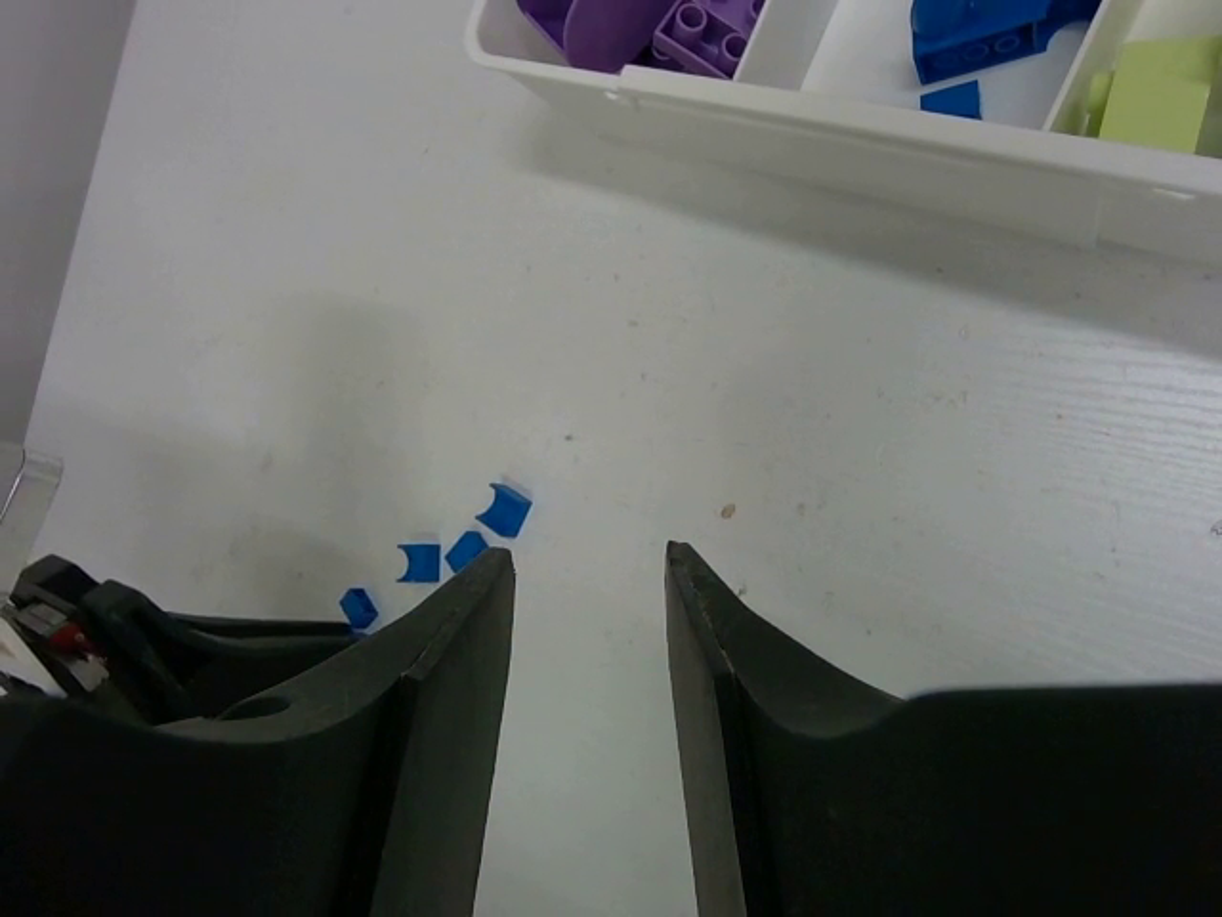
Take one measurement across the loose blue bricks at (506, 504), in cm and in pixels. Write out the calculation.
True size ≈ 1.8 cm
Opposite edges: (494, 531), (514, 490)
Size in pixels = sqrt((514 - 494)^2 + (531 - 490)^2) = 46 px
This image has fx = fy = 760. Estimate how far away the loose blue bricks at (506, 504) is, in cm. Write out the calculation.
Distance = focal length * true size / size in pixels = 760 * 1.8 / 46 = 29.7 cm
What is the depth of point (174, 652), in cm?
23.3
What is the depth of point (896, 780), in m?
0.035
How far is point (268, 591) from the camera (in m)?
0.369
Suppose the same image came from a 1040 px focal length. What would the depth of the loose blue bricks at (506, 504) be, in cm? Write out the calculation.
Distance = focal length * true size / size in pixels = 1040 * 1.8 / 46 = 40.7 cm
